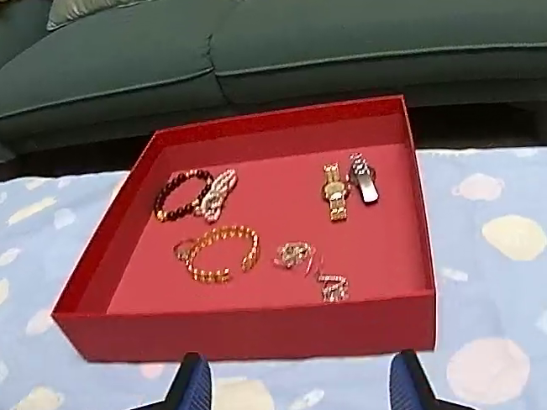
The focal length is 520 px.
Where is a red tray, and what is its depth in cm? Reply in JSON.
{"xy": [197, 318], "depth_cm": 28.7}
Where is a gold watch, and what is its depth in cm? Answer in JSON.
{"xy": [337, 192], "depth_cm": 42.0}
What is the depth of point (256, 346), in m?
0.300
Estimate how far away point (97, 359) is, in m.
0.331
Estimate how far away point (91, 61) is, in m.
1.061
